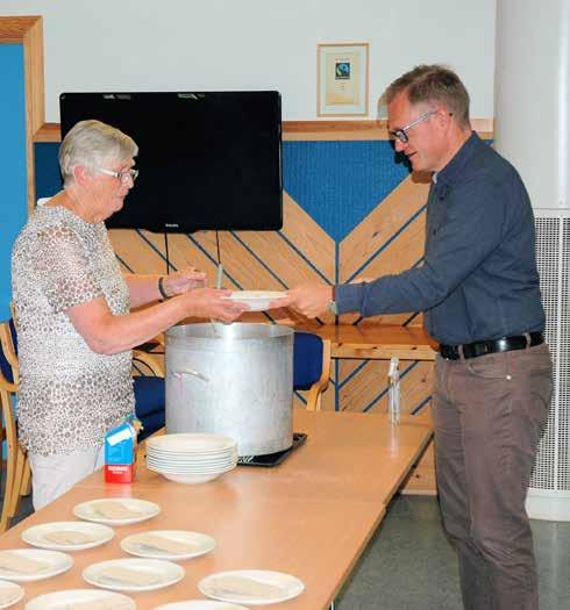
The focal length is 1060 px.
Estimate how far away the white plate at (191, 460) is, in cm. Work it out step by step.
Edges: (146, 461), (237, 461)
Physical size ≈ 23.3 cm
Apparent size = 237 - 146 = 91 px
Depth = focal length × physical size / apparent size = 1060 × 23.3 / 91 = 271.4 cm
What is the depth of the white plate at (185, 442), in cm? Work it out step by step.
Edges: (145, 444), (236, 444)
Physical size ≈ 23.7 cm
Apparent size = 236 - 145 = 91 px
Depth = focal length × physical size / apparent size = 1060 × 23.7 / 91 = 276.1 cm
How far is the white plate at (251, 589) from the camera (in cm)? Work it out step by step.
Edges: (198, 587), (304, 587)
Physical size ≈ 20.4 cm
Apparent size = 304 - 198 = 106 px
Depth = focal length × physical size / apparent size = 1060 × 20.4 / 106 = 204.0 cm
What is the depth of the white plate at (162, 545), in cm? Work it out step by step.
Edges: (120, 542), (215, 547)
Physical size ≈ 19.9 cm
Apparent size = √((215 - 120)² + (547 - 542)²) = 95 px
Depth = focal length × physical size / apparent size = 1060 × 19.9 / 95 = 222.0 cm
